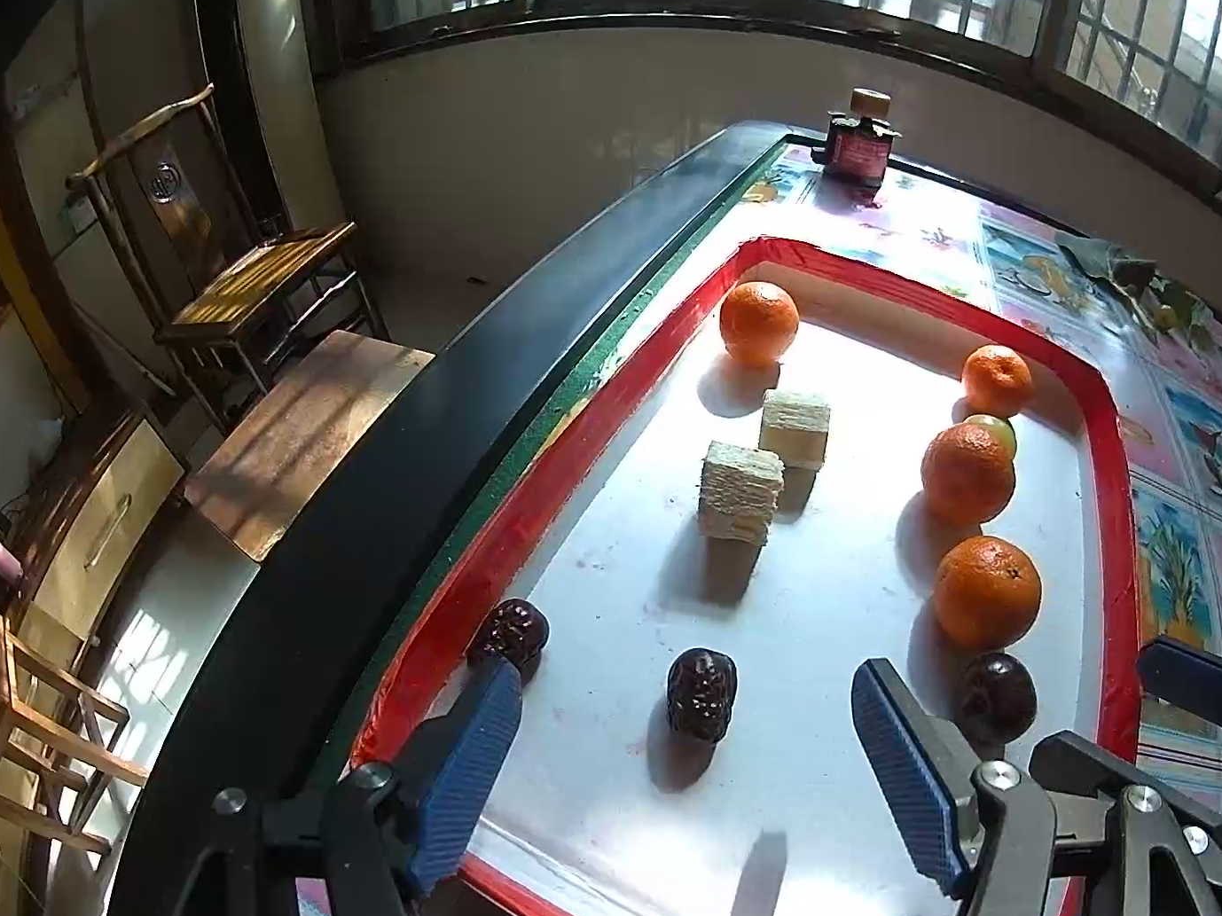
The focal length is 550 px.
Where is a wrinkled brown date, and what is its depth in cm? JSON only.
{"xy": [517, 630], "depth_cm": 14.8}
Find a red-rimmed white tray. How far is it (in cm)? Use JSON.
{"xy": [754, 887], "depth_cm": 12.3}
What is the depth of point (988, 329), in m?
0.238
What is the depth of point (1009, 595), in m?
0.143
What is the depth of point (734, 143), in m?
0.439
